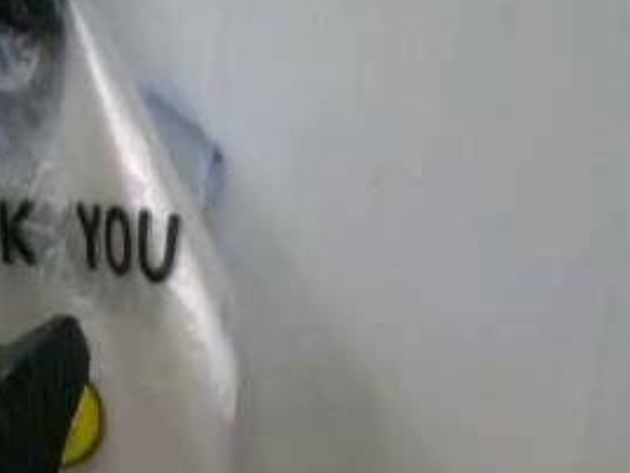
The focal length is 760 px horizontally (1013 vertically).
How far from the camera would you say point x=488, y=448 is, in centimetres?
Approximately 53.4 centimetres.
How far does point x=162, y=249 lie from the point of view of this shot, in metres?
Estimated at 0.415 metres.
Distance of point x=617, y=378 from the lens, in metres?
About 0.531 metres.
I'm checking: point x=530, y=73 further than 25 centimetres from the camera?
yes
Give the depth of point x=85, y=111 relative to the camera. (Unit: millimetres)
The depth is 448 millimetres.
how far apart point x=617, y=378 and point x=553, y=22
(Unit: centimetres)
Estimated: 19.1 centimetres.
